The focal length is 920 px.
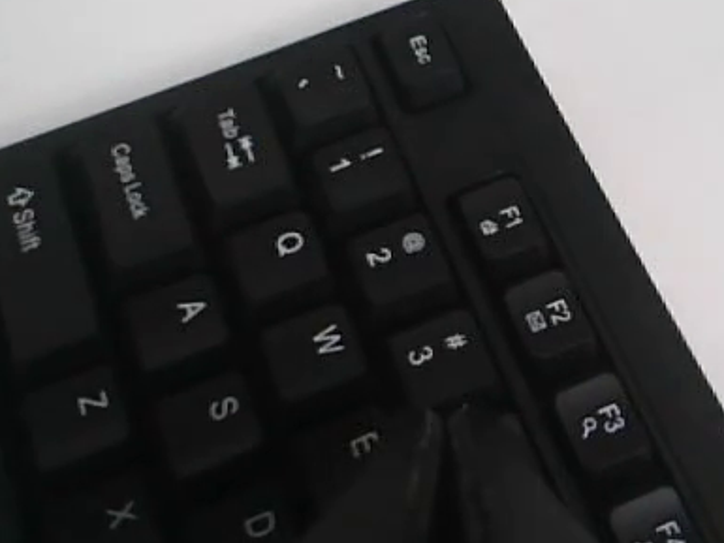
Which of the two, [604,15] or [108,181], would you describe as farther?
[604,15]

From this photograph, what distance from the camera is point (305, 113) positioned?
6.86 inches

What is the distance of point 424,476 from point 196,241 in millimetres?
84

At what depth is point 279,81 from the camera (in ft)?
0.585

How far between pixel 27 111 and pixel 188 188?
5.0 centimetres

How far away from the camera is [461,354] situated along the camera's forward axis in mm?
154

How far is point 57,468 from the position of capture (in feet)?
0.504

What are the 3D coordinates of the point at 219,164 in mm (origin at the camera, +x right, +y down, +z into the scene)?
(-26, -20, 172)

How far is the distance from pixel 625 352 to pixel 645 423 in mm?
13

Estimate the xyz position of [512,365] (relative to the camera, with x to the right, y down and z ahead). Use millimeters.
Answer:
(25, 16, 154)

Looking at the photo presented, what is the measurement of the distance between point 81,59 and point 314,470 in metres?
0.109

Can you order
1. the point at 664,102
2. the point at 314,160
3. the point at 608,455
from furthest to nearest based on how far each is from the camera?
the point at 664,102 → the point at 314,160 → the point at 608,455

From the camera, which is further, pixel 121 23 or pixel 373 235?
pixel 121 23

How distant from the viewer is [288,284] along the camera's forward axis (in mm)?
162

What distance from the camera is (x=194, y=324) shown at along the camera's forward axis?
0.528 feet

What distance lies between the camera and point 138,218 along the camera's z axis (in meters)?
0.169

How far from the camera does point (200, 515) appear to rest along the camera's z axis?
0.148m

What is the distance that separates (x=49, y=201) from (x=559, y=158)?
93 mm

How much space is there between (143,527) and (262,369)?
0.100ft

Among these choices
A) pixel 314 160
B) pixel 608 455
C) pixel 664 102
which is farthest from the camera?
pixel 664 102

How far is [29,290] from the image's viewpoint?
166 millimetres

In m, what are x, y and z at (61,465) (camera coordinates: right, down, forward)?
(-0.048, 0.031, 0.154)

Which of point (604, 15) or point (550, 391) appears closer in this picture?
point (550, 391)
